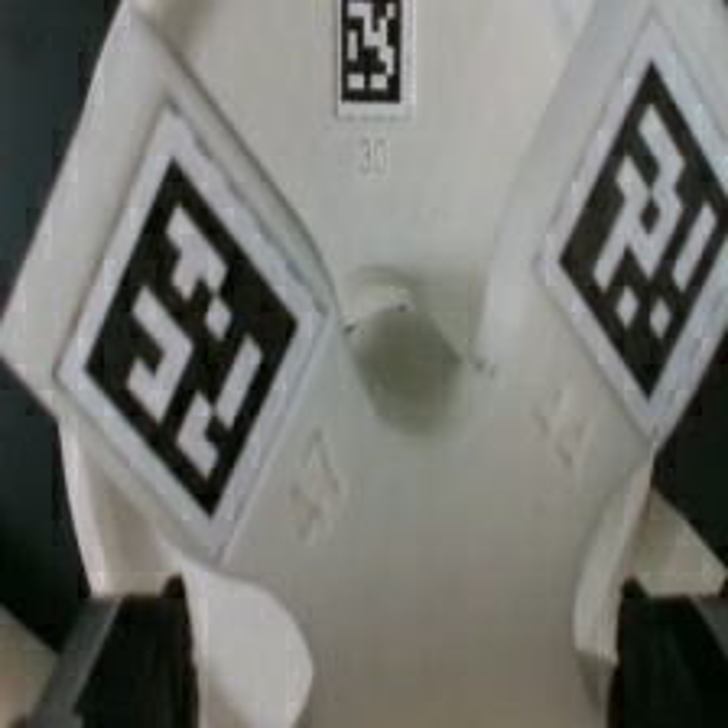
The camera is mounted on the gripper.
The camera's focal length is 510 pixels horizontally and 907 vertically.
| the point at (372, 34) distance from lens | 16.6 cm |
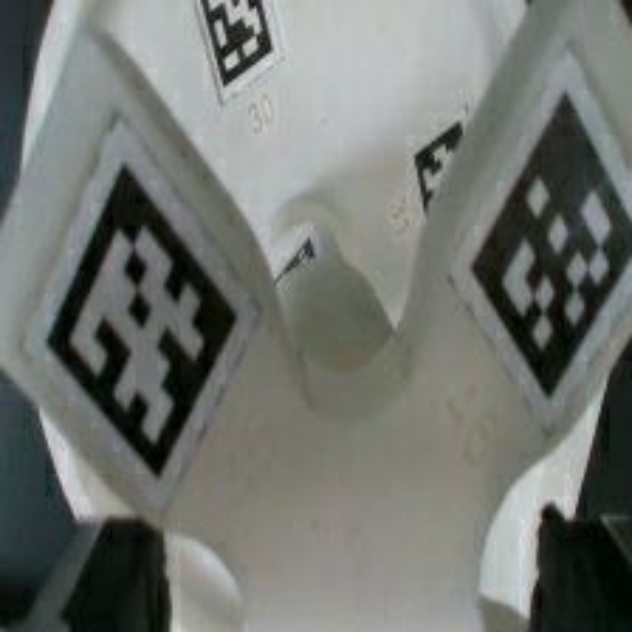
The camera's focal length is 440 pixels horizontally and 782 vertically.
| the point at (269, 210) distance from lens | 17.2 cm |
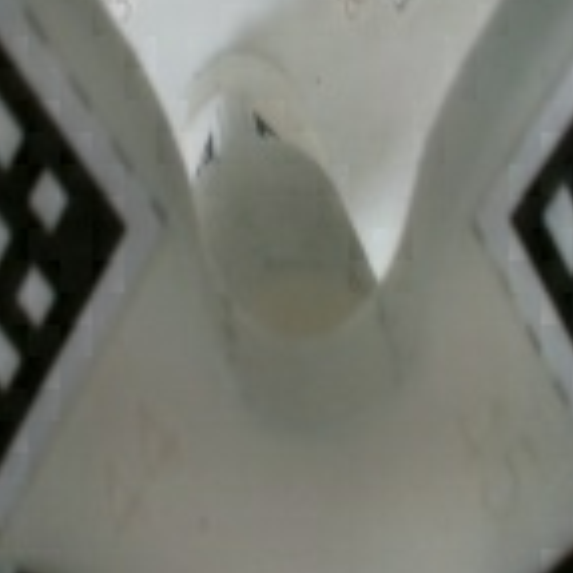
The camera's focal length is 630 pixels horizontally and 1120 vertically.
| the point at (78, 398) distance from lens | 6.2 cm |
